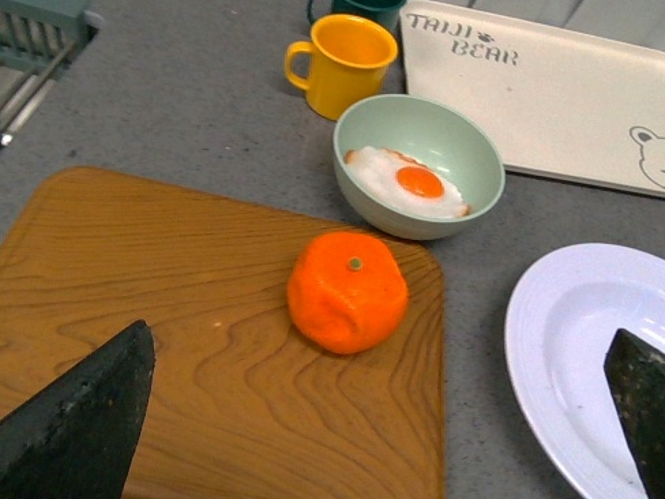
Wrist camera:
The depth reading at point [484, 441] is 0.339 m.
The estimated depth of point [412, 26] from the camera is 0.622 m.
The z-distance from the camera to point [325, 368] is 0.336 m.
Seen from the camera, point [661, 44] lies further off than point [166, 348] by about 0.347 m.
